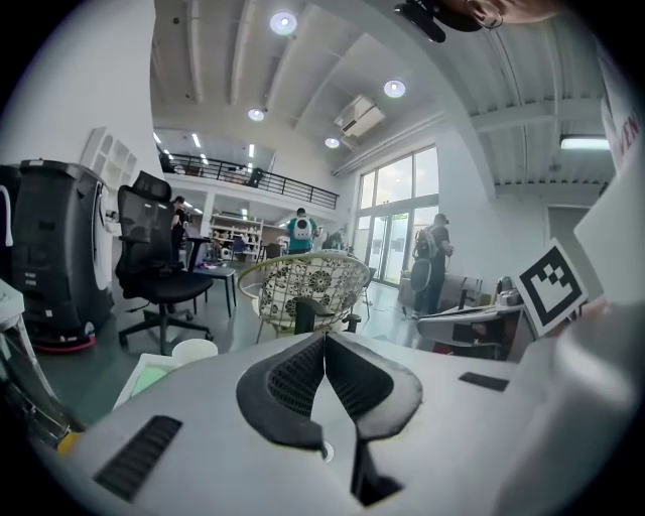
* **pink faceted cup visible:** No
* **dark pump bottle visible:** No
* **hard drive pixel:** Not visible
* **real distance pixel column 313, row 317 to the wicker chair at column 307, row 283:** 0.17m
